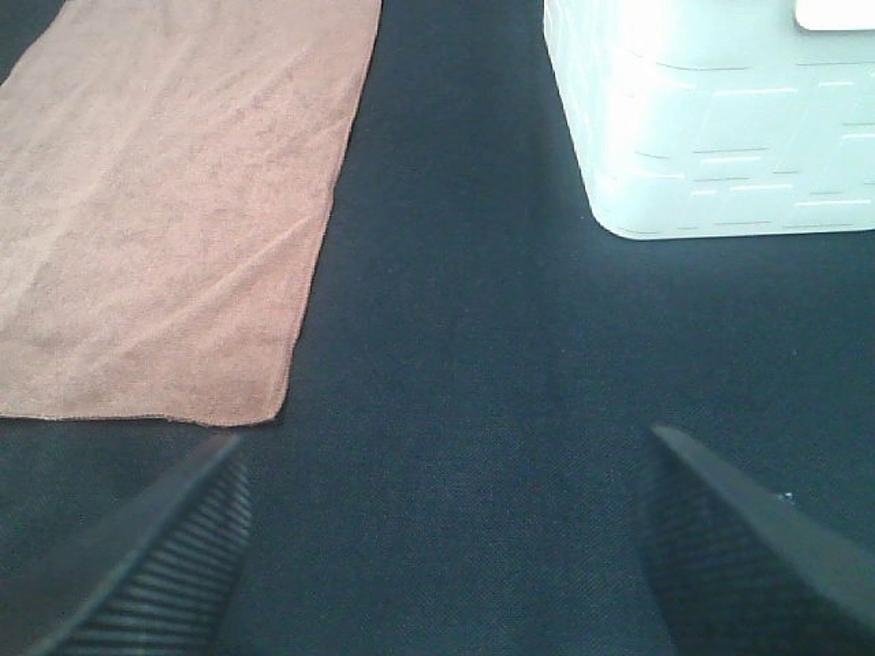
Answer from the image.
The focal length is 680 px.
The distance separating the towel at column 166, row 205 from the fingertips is 42.9 cm.
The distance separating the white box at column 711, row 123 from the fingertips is 34.9 cm.
